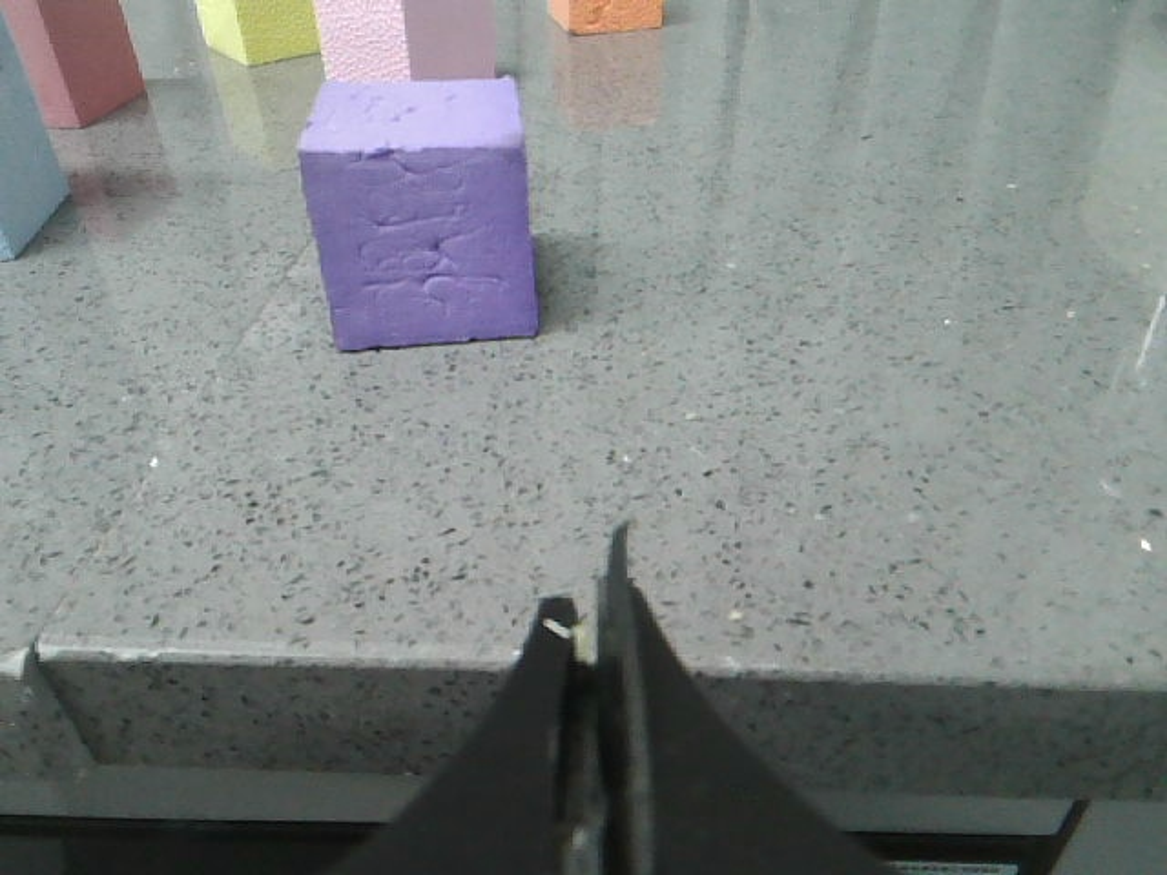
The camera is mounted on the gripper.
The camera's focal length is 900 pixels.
Question: Suppose someone mistakenly exchanged the positions of the pebbly blue block at (33, 186) and the textured purple cube at (411, 164). Would the pebbly blue block at (33, 186) end up on the left or right of the textured purple cube at (411, 164) from this camera's view?
Answer: right

Question: Looking from the camera, should the label 'the pebbly blue block at (33, 186) is on the right of the yellow cube at (252, 31)' be rejected?
Answer: yes

Question: If a portrait-mode effect kept the foreground crisp and blurred the background, which of the yellow cube at (252, 31) or the pebbly blue block at (33, 186) would end up blurrier?
Answer: the yellow cube

